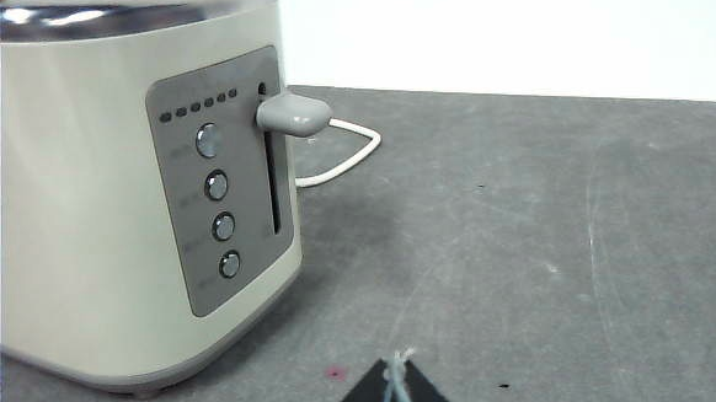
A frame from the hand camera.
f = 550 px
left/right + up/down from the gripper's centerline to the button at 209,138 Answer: That's 8.2 cm left and 3.6 cm up.
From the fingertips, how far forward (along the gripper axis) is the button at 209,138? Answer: The button at 209,138: 12.5 cm.
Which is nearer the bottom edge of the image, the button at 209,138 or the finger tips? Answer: The finger tips are closer to the bottom edge than the button at 209,138.
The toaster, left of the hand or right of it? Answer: Left, I think.
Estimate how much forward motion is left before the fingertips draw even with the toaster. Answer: Approximately 10.2 cm.
